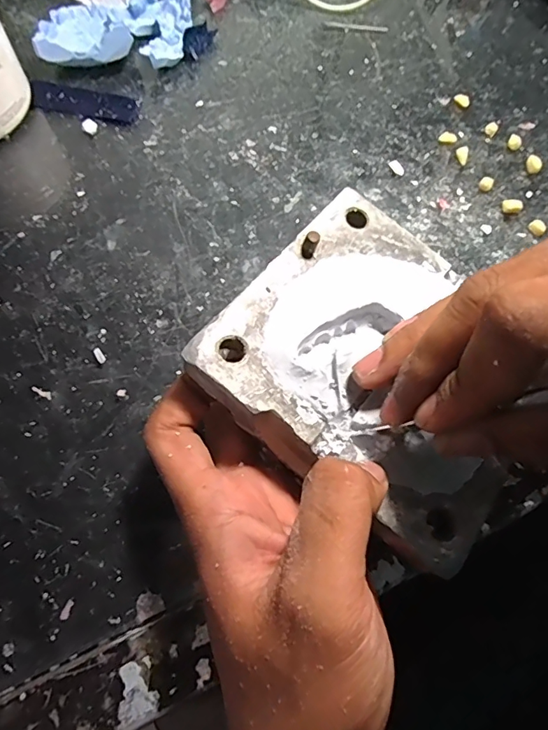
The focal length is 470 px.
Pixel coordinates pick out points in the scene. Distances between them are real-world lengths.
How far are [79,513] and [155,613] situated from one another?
0.178ft

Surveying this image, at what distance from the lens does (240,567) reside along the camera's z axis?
5.72 inches

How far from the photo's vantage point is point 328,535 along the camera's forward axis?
0.131 metres

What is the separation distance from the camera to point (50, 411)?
0.740 feet

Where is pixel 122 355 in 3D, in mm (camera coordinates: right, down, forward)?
(-77, -5, 239)

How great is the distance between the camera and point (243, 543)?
0.149 m

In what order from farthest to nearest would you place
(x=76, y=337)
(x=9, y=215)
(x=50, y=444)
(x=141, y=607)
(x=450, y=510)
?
(x=9, y=215) → (x=76, y=337) → (x=50, y=444) → (x=141, y=607) → (x=450, y=510)

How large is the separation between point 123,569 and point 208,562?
7.3 centimetres

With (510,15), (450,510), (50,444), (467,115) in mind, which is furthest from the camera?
(510,15)

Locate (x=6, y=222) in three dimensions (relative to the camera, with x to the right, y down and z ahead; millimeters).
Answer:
(-155, -82, 270)

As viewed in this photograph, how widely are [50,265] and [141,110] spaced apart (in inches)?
5.09

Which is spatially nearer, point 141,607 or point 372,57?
point 141,607

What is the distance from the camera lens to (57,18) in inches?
12.18

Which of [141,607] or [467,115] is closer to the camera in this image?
[141,607]

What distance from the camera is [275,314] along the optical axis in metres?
0.185

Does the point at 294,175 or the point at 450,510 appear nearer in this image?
the point at 450,510

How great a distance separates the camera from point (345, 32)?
35.0 cm

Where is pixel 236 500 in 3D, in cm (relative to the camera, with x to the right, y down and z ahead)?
(-1.3, 4.7, 16.1)

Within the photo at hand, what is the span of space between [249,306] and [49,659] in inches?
6.42

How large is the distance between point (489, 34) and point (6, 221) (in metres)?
0.370

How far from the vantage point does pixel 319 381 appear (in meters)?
0.176

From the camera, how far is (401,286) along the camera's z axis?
20.2 centimetres

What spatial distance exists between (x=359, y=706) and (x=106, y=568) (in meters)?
0.121
